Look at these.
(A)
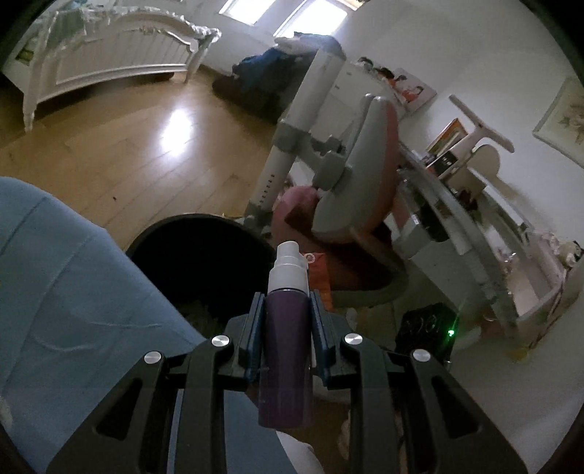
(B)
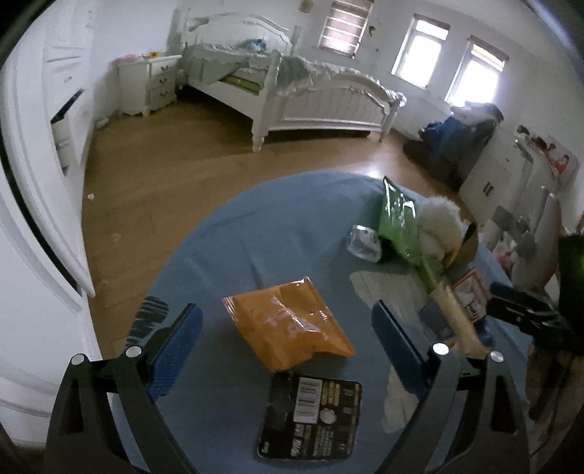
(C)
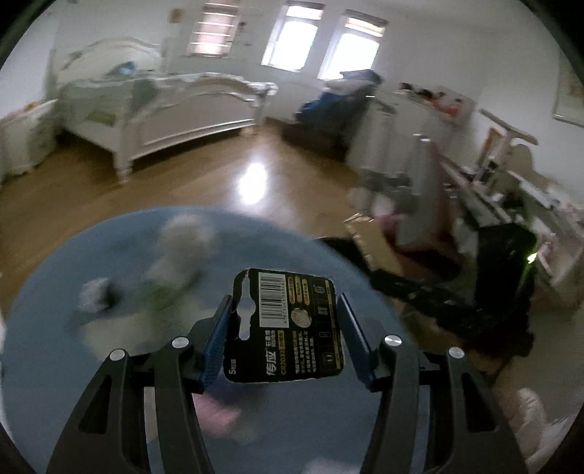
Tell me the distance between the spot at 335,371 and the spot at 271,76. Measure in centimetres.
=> 384.7 cm
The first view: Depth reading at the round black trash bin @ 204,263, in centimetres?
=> 42.3 cm
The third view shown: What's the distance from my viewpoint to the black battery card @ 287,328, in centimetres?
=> 9.3 cm
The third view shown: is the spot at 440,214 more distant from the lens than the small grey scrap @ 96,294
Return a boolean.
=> true
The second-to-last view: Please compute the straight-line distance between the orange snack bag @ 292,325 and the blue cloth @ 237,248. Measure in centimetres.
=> 7.4 cm
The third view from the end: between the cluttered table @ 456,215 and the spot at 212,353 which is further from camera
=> the cluttered table @ 456,215
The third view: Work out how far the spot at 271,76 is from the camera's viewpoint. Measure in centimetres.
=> 282.6 cm
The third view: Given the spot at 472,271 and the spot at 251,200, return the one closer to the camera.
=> the spot at 472,271
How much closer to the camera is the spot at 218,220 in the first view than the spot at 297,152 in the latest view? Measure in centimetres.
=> 199.5 cm
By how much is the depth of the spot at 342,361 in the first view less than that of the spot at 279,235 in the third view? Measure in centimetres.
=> 27.2 cm
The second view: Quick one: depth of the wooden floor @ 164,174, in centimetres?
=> 106.3 cm
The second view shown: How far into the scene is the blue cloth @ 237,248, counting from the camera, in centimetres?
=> 16.8 cm
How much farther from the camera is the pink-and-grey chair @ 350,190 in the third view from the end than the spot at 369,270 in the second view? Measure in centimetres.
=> 28.3 cm
